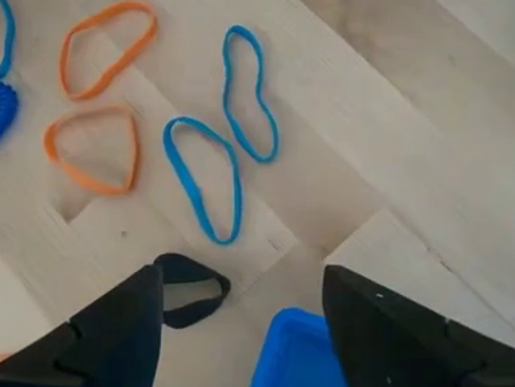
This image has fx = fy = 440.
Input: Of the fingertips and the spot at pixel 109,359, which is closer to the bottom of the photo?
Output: The spot at pixel 109,359.
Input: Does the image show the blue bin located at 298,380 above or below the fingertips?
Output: Below.
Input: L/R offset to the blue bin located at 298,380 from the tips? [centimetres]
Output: Right: 3.7 centimeters.
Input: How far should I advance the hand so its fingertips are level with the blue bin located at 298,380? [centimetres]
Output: Approximately 9.0 centimeters.
